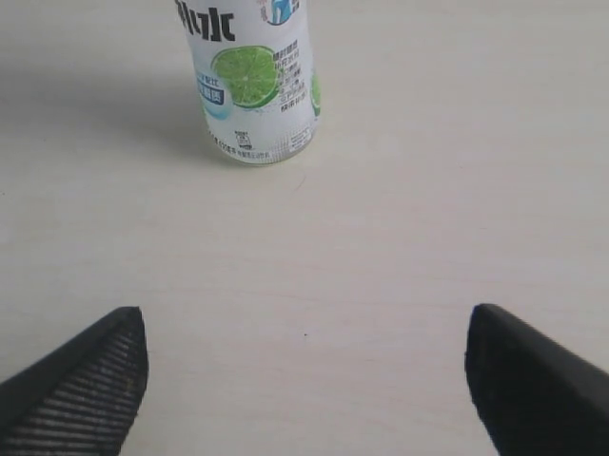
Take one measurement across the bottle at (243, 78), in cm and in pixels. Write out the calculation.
True size ≈ 6.2 cm
Edges: (197, 85), (314, 69)
Apparent size = √((314 - 197)² + (85 - 69)²) = 118 px
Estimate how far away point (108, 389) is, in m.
0.090
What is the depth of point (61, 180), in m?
0.289
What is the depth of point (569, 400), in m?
0.074
